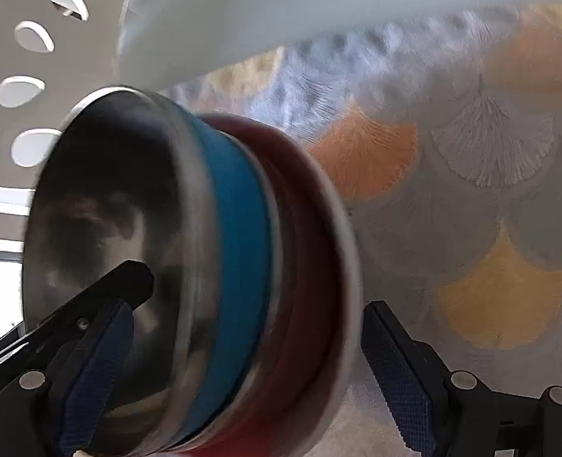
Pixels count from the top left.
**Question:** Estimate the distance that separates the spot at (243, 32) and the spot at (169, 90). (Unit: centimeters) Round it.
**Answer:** approximately 6 cm

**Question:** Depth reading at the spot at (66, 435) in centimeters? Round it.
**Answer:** approximately 6 cm

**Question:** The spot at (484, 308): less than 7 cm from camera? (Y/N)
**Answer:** N

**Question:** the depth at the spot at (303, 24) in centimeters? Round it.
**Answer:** approximately 18 cm

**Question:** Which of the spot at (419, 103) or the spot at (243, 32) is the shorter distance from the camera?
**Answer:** the spot at (419, 103)

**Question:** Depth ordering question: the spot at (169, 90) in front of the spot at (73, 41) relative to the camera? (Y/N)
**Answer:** Y

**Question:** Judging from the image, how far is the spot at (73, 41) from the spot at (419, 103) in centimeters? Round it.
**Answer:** approximately 36 cm

